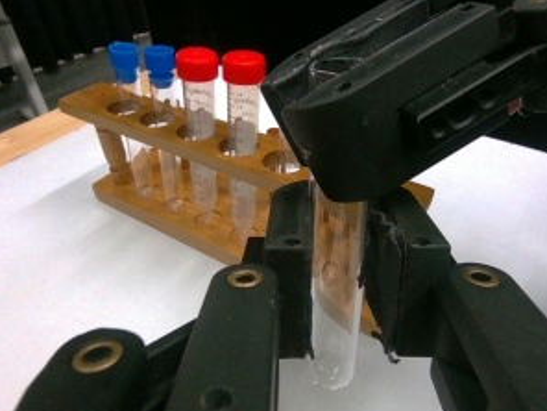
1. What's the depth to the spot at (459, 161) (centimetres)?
35.0 centimetres
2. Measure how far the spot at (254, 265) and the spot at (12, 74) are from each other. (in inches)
90.6 inches
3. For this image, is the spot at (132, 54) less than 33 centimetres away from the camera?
yes
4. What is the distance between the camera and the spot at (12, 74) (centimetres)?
193.4 centimetres
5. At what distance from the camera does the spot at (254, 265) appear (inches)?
2.9 inches
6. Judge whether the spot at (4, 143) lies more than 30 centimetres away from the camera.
yes
